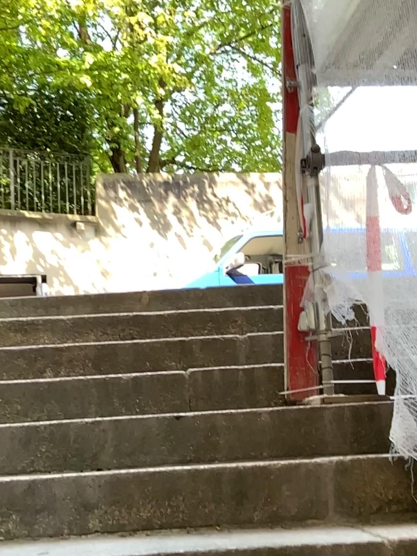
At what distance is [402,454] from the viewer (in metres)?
2.16

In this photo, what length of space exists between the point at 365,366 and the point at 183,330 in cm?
89

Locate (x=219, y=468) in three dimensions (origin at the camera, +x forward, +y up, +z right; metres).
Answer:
(2.23, -0.55, 0.03)

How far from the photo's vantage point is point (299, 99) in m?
3.01

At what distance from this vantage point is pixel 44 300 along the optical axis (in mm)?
3874

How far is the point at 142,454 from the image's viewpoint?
2.43 m

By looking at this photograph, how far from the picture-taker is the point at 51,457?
2378mm

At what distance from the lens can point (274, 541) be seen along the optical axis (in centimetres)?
186

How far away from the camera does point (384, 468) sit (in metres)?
2.18

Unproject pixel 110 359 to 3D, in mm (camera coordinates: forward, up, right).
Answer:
(3165, -331, -401)

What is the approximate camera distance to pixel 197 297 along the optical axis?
12.8 feet

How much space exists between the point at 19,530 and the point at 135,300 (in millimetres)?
1943

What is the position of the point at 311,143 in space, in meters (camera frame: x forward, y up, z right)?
(2.90, 0.48, 0.37)

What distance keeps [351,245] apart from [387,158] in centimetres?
37

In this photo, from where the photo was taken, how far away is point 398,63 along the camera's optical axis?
2148 millimetres
